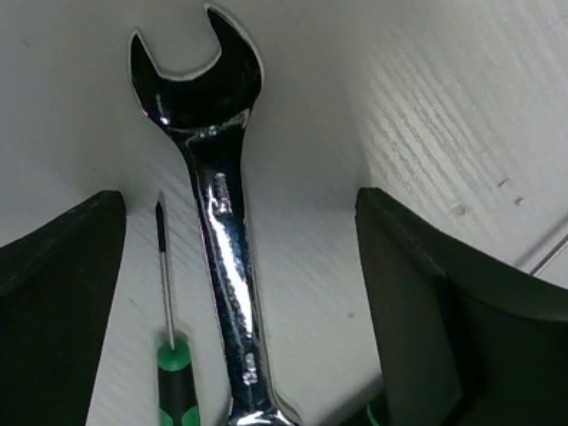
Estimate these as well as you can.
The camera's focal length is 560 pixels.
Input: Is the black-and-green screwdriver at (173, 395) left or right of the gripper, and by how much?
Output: 20mm left
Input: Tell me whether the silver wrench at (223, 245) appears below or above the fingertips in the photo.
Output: below
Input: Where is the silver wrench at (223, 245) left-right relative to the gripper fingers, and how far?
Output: 4mm left
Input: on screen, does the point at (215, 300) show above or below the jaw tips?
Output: below
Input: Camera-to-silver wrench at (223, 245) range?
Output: 151mm
